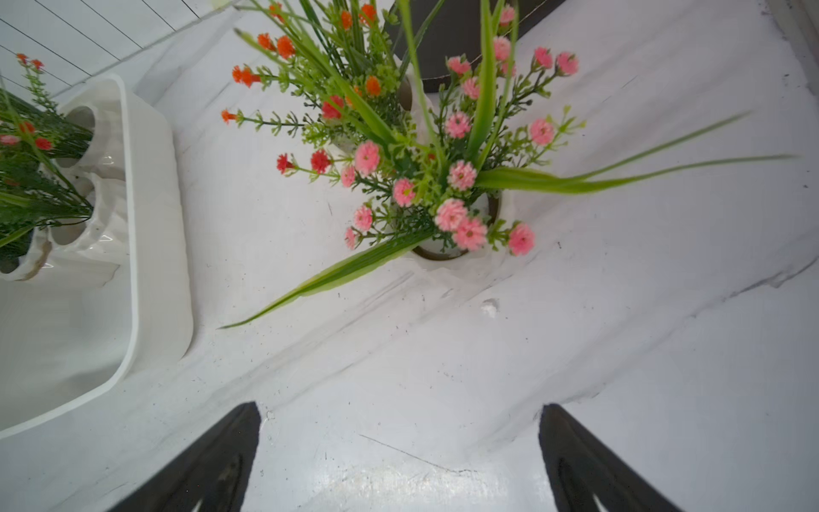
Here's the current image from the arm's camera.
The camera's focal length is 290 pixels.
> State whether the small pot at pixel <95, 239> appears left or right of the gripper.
To center on the small pot at pixel <95, 239>, the arm must translate left.
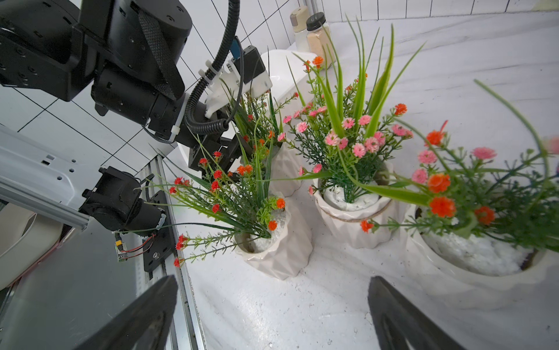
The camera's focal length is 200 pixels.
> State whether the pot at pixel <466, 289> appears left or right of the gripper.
To center on the pot at pixel <466, 289>, the arm must translate right.
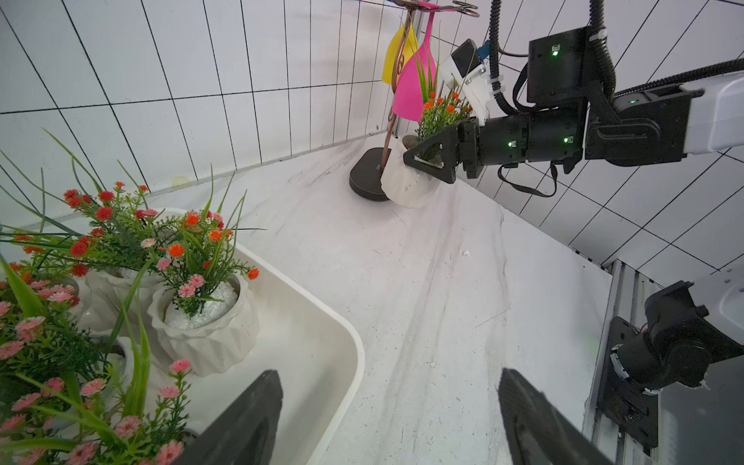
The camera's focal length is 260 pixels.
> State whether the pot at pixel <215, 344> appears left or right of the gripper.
To center on the pot at pixel <215, 344>, the arm must translate left.
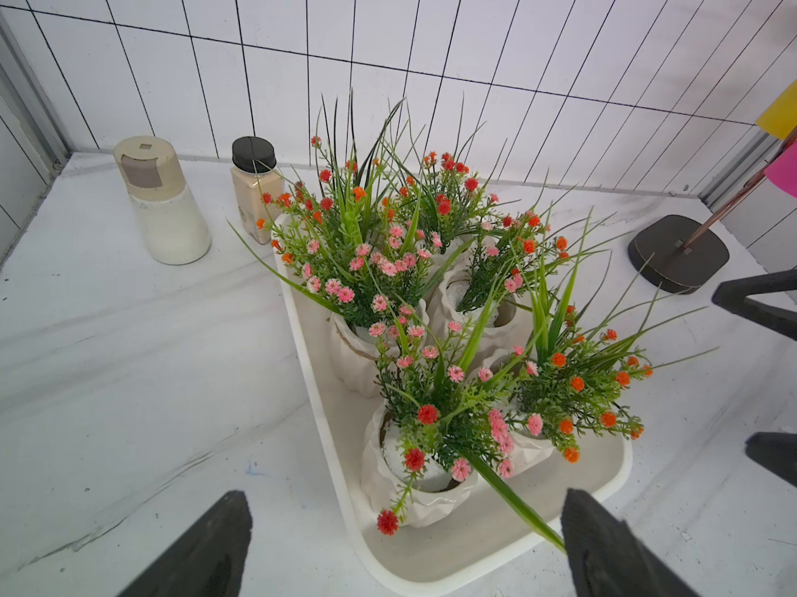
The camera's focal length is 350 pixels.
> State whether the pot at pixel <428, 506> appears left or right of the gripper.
To center on the pot at pixel <428, 506>, the arm must translate right.
